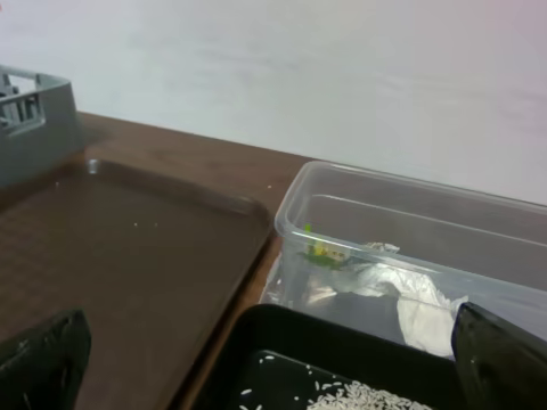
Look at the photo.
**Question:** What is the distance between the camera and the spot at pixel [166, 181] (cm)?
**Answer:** 47.9 centimetres.

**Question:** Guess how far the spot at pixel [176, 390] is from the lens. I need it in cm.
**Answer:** 25.0 centimetres.

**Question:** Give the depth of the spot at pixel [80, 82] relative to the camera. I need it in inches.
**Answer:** 26.2 inches.

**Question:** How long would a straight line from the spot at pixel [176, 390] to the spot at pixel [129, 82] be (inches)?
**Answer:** 21.8 inches.

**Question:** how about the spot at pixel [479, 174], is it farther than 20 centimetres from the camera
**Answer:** Yes.

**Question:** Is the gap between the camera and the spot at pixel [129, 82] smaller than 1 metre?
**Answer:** Yes.

